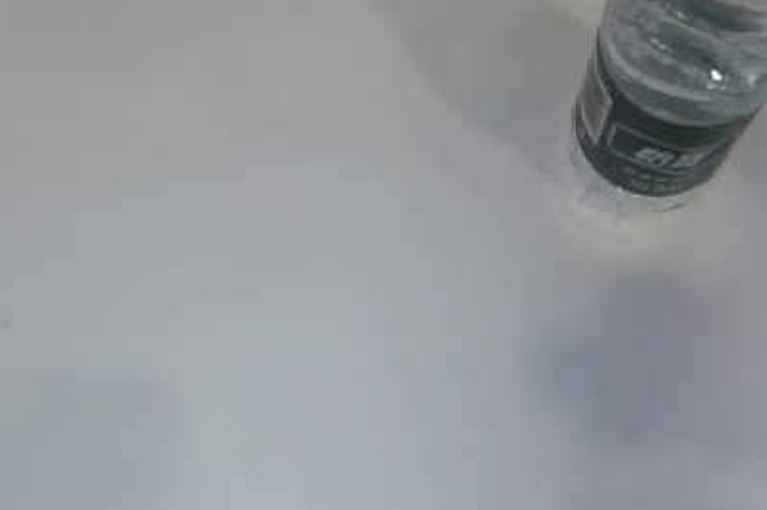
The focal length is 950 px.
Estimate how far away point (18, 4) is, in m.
0.359
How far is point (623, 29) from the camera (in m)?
0.267
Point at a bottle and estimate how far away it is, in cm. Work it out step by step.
Position in the image: (698, 41)
Opposite edges: (596, 50), (764, 102)
Size in the image = √((764 − 596)² + (102 − 50)²) = 176 px
Physical size ≈ 5.1 cm
Depth = focal length × physical size ÷ size in the image = 950 × 5.1 ÷ 176 = 27.5 cm
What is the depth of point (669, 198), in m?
0.331
